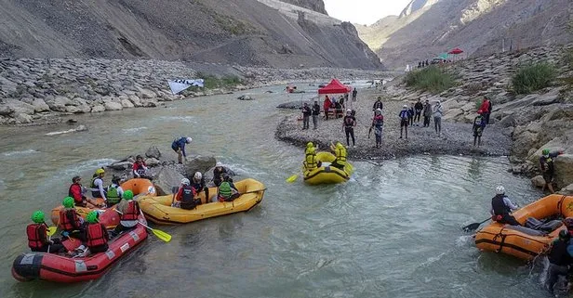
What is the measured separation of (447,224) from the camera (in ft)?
33.0

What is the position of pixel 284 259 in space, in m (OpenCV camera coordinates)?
(-0.05, 2.30, 8.78)

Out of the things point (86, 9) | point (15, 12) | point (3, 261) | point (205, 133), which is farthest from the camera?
point (86, 9)

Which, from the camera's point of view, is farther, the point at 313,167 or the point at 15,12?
the point at 15,12

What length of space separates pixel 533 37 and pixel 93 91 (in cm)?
5639

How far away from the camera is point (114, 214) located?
10.0 metres

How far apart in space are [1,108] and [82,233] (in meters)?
19.4

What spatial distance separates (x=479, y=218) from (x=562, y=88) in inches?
491

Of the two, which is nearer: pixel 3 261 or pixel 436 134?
pixel 3 261

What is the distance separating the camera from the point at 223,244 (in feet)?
31.2

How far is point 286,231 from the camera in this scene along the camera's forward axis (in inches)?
397

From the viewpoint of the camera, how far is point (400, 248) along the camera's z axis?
9086 millimetres

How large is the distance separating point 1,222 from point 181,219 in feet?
14.9

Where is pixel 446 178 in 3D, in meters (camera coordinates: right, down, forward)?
(4.98, 0.93, 13.22)

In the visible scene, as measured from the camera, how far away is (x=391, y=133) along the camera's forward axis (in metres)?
18.5

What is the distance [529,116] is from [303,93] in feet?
85.3

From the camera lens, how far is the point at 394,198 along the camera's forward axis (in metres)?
11.9

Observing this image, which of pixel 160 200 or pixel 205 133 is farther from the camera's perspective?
pixel 205 133

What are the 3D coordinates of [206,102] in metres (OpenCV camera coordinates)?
(-6.62, -3.87, 35.22)

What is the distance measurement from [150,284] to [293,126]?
47.6 ft

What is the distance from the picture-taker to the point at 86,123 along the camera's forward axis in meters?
24.4

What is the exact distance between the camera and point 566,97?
1777cm

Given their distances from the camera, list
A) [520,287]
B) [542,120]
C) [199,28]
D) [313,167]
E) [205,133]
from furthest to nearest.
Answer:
[199,28] > [205,133] > [542,120] > [313,167] > [520,287]
